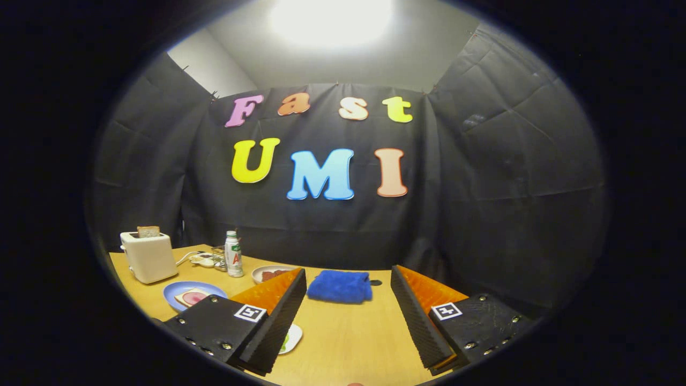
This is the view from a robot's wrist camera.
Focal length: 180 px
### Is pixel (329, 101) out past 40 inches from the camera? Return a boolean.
False

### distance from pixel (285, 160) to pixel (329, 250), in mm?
Around 447 millimeters

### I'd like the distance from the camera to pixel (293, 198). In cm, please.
Around 65.6 centimeters

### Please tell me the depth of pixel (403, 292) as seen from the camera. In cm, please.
Around 10.0 centimeters

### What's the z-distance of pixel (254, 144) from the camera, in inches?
Around 26.7 inches

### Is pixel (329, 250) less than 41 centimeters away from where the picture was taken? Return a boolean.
False

